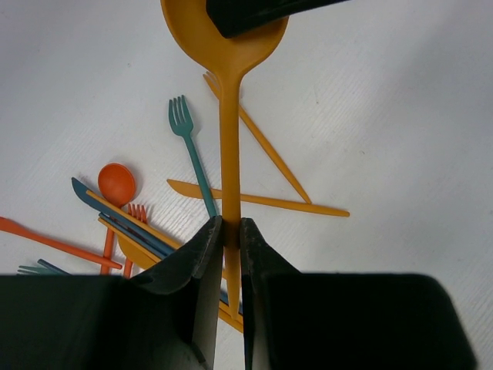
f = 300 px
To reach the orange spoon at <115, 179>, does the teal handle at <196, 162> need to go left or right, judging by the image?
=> Left.
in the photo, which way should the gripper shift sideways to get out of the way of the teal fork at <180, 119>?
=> Right.
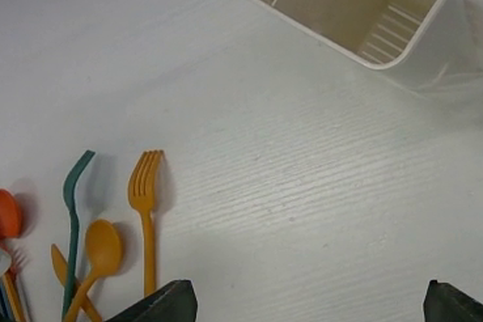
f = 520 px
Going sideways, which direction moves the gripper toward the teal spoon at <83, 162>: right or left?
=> Left.
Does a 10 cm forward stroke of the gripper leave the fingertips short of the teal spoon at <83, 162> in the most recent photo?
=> Yes.
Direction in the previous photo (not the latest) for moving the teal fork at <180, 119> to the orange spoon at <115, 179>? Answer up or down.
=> Down.
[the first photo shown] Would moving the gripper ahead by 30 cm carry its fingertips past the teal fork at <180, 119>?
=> Yes.
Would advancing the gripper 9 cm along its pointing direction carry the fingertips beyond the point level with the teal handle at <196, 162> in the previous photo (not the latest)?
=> No.
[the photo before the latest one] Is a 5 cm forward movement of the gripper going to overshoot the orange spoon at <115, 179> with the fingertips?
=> No.
